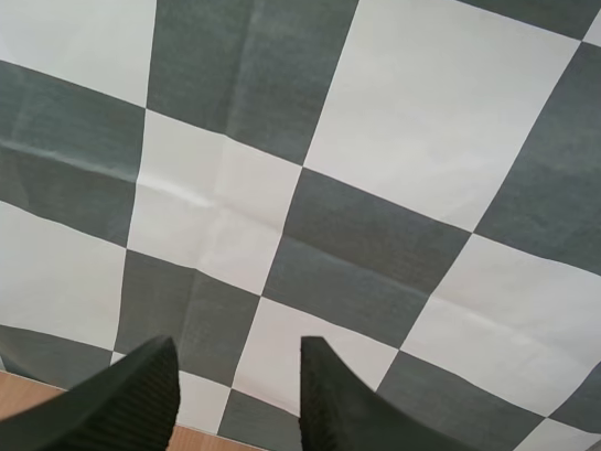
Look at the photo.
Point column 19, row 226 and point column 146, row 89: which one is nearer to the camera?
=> point column 146, row 89
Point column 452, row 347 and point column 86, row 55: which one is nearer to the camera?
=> point column 86, row 55
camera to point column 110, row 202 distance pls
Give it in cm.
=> 44 centimetres
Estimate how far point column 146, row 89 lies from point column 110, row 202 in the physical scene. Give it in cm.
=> 13 centimetres
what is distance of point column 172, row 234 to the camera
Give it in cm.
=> 45 centimetres
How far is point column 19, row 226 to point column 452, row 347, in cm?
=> 49 centimetres
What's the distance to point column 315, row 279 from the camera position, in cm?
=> 44 centimetres
